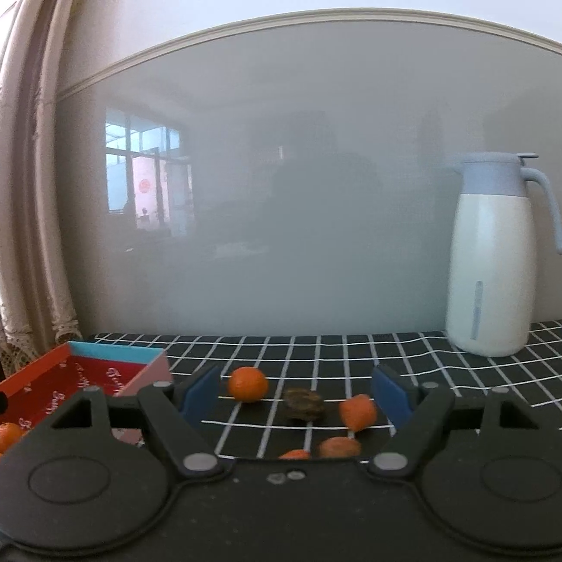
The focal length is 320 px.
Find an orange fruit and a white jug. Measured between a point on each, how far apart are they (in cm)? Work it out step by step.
Orange fruit: at (247, 385), depth ≈ 31.5 cm
White jug: at (492, 252), depth ≈ 33.8 cm
Offset across the image ≈ 32.1 cm
Depth offset = 33.8 − 31.5 = 2.3 cm
Total distance = √(offset across the image² + depth offset²) = √(32.1² + 2.3²) = 32.2 cm
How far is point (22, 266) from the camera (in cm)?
46.3
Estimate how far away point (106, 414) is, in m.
0.07
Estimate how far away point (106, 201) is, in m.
0.52
